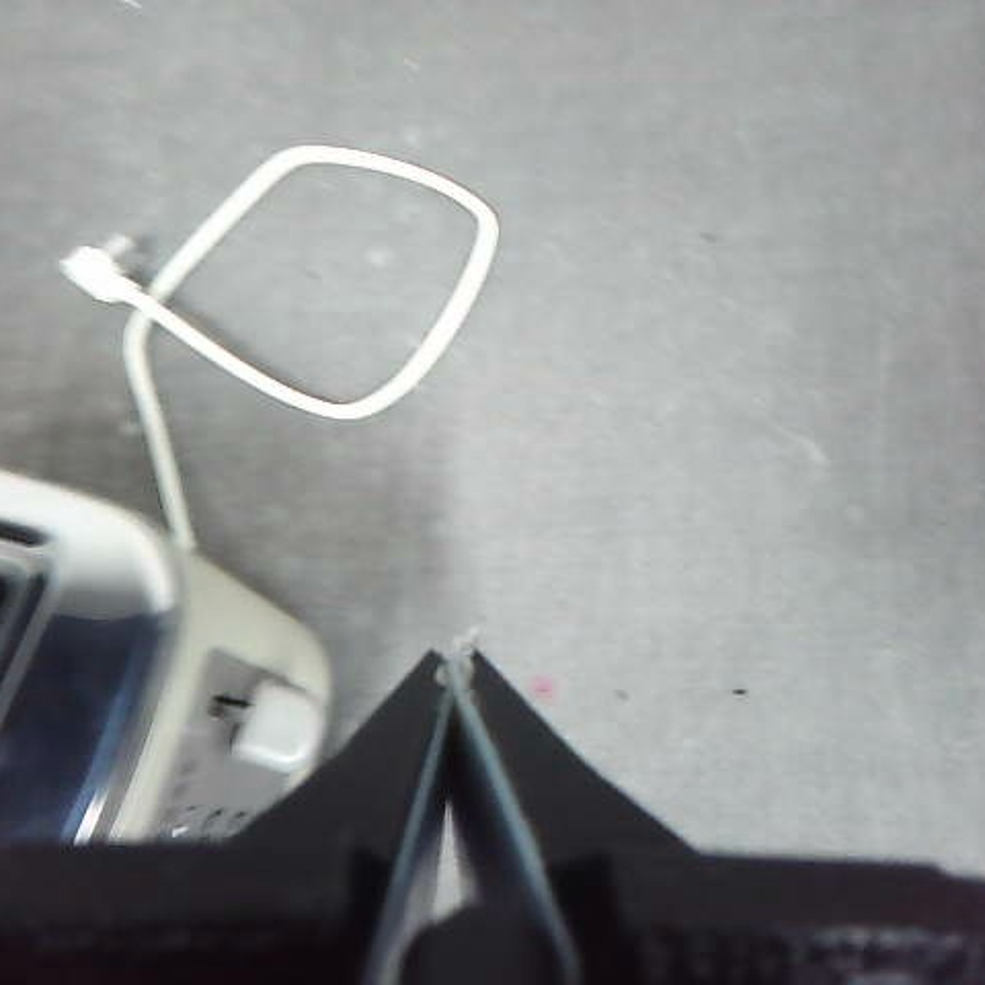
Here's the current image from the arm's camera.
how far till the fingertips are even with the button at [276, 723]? 5.5 inches from the fingertips.
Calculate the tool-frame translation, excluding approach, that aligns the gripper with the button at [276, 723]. Move 2.5 inches to the left and 4.2 inches down.
